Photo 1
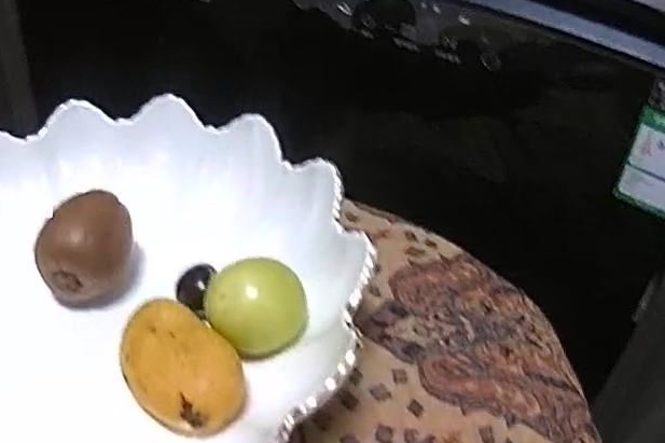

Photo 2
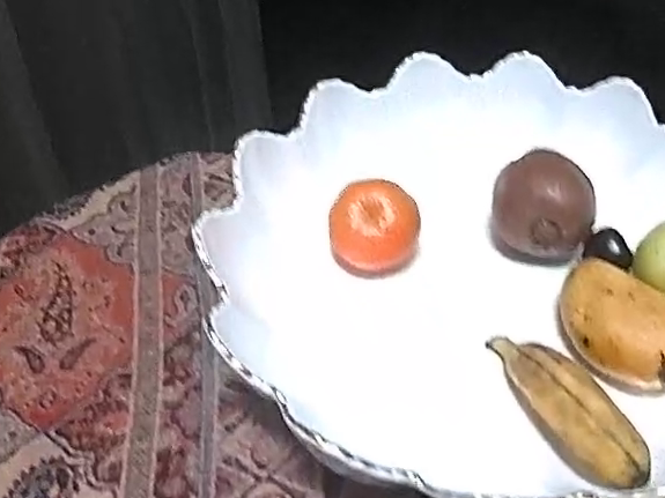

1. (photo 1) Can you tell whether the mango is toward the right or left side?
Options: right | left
left
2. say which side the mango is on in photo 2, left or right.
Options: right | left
right
